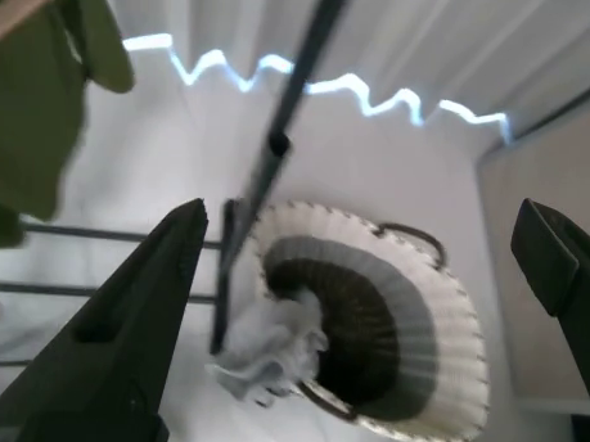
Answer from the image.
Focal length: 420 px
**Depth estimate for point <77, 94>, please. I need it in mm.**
646 millimetres

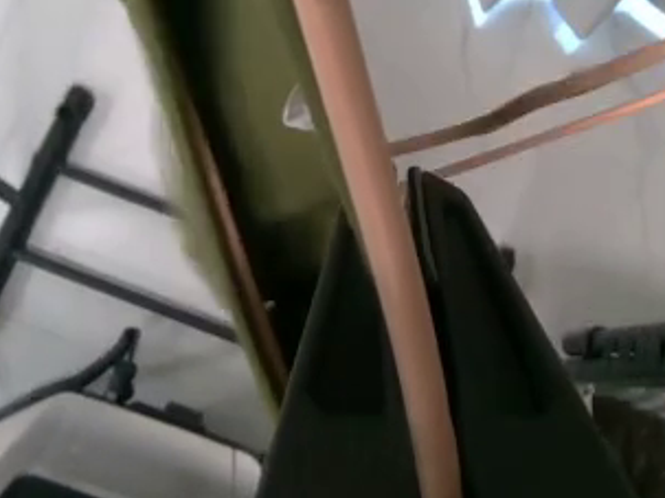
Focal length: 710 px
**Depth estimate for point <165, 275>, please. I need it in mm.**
1101 millimetres

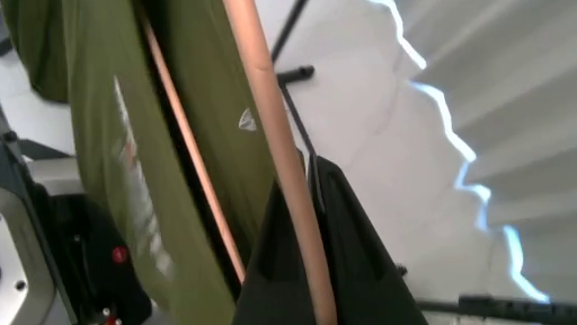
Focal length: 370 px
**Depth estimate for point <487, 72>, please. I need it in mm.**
1219 millimetres

